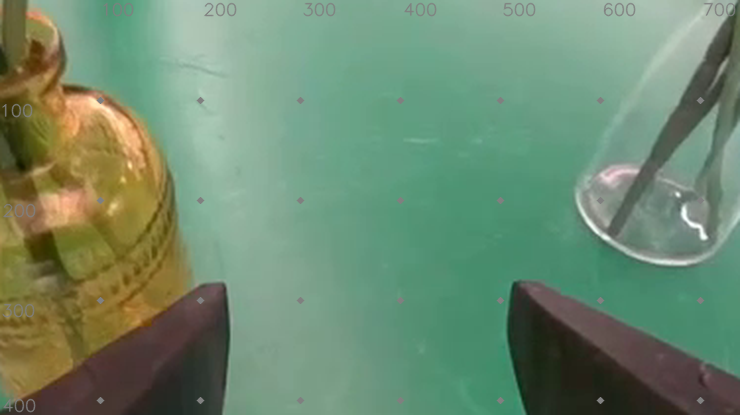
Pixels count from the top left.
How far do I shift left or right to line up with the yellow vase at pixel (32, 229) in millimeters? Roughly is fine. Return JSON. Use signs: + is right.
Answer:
{"right_mm": -70}
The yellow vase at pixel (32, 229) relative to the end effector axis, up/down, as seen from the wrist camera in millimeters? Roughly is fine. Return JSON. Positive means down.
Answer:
{"down_mm": -4}
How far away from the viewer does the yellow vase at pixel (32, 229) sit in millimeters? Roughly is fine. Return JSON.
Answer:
{"estimate_mm": 136}
